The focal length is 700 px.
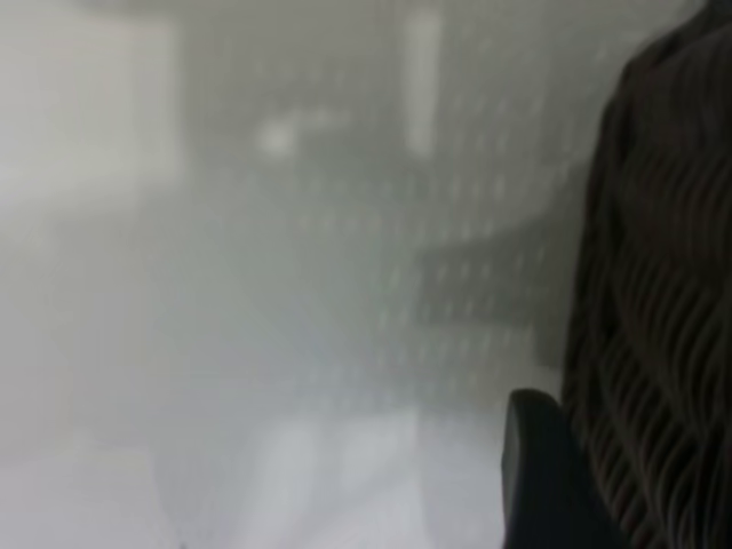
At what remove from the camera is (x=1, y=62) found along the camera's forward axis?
0.152 m

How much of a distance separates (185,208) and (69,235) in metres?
0.027

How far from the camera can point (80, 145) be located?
6.33 inches

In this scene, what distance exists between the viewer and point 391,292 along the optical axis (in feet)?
0.626

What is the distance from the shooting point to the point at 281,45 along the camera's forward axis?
6.45 inches

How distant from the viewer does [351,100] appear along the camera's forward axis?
17.2cm

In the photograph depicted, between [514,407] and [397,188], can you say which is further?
[397,188]

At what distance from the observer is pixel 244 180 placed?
0.564ft

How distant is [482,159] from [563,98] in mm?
25

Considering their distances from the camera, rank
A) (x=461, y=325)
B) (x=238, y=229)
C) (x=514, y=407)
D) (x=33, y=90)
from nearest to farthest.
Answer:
(x=514, y=407) < (x=33, y=90) < (x=238, y=229) < (x=461, y=325)

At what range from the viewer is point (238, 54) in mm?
162

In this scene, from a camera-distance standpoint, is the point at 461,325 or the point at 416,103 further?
the point at 461,325

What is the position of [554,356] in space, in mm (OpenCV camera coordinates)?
(53, 22, 208)

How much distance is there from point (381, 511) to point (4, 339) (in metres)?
0.116

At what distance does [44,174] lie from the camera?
0.528 ft

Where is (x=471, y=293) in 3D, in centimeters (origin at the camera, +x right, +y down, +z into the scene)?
(2.8, 0.3, 19.7)

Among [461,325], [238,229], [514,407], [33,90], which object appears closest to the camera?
[514,407]

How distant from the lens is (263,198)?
0.174 metres

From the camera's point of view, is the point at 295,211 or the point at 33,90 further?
the point at 295,211

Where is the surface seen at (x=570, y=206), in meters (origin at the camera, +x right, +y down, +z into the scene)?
(0.054, -0.021, 0.193)

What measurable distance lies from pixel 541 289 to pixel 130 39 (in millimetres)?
124

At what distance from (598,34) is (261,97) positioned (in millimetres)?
84

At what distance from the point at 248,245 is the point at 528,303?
3.21 inches
